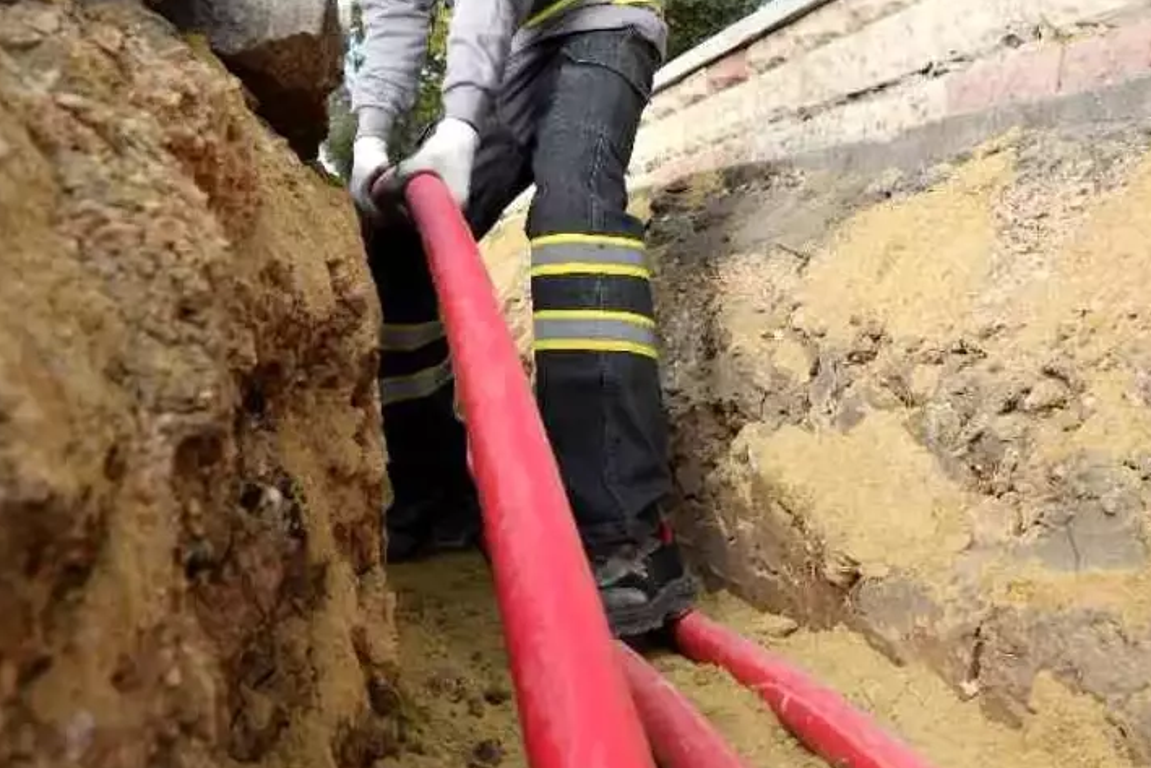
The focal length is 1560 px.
Question: Tell me the width of the black work trousers in the real world. Report lengths in feet.
Answer: 1.3 feet.

Question: How far is the black work trousers located at <562, 307> to the worker located at <510, 99>, in feet?
Answer: 1.5 feet.

